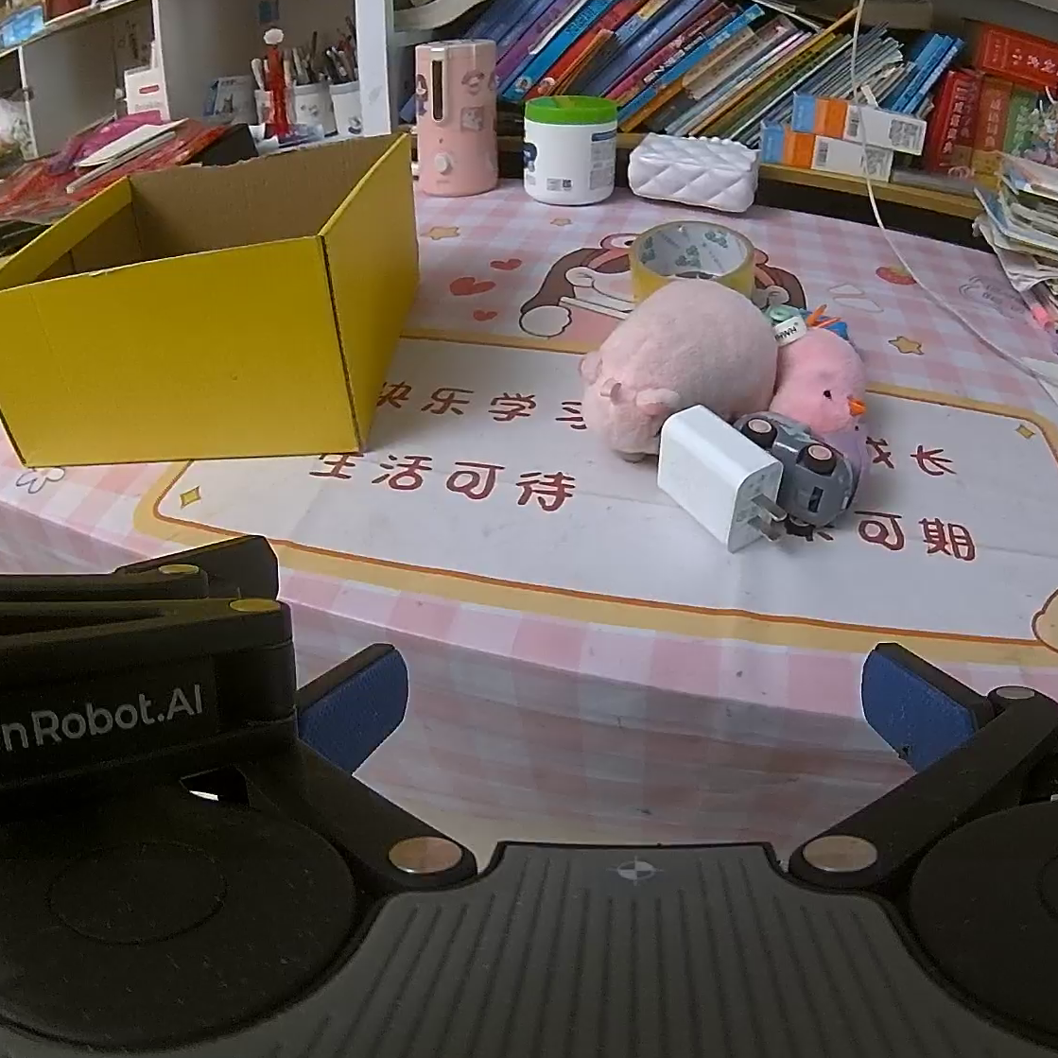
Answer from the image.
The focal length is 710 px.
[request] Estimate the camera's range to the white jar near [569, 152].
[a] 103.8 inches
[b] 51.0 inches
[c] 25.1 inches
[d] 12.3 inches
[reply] c
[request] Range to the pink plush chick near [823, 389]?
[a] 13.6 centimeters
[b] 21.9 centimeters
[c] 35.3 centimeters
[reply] c
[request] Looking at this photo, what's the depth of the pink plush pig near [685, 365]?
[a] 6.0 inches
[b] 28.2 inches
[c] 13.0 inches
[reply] c
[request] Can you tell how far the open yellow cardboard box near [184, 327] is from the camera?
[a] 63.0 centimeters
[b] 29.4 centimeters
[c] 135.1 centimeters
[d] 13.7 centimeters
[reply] b
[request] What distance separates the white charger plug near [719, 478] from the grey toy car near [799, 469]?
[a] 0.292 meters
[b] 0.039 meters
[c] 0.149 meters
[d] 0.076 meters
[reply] b
